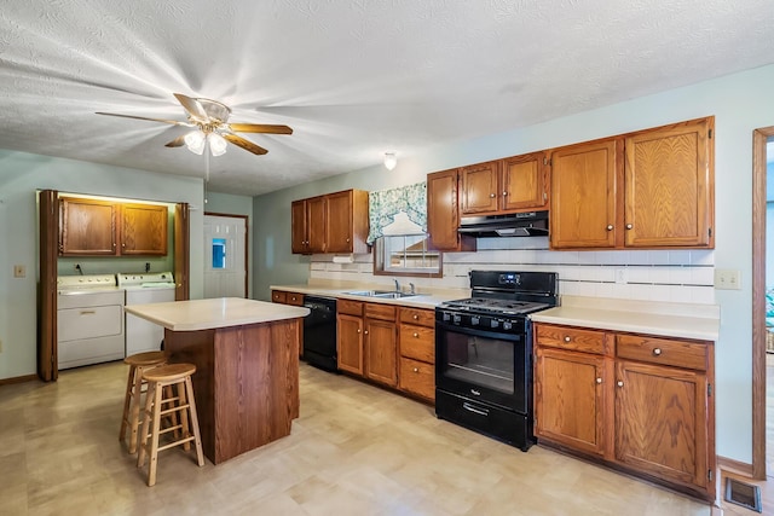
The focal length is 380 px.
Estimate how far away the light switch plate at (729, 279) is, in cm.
225.4
